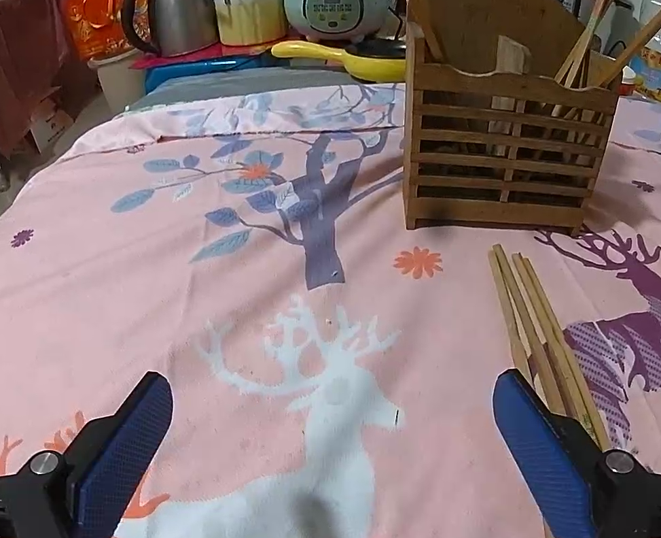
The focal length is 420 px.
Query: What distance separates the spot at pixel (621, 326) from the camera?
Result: 0.213 m
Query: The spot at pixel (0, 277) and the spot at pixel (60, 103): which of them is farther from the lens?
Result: the spot at pixel (60, 103)
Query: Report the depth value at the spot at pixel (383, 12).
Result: 0.743 m
